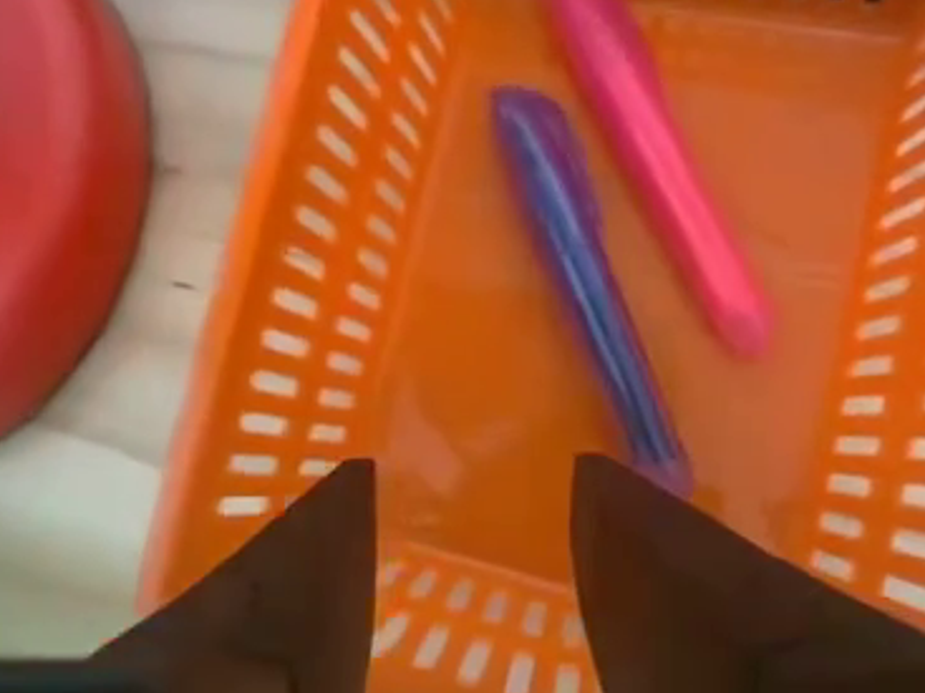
Suppose the pink marker near (654, 144) gets flicked horizontally so it leaves the picture as soon as possible. Does it go left or right? right
As a diptych made by cutting this image in two, which panel shows the pink marker near (654, 144), right or left? right
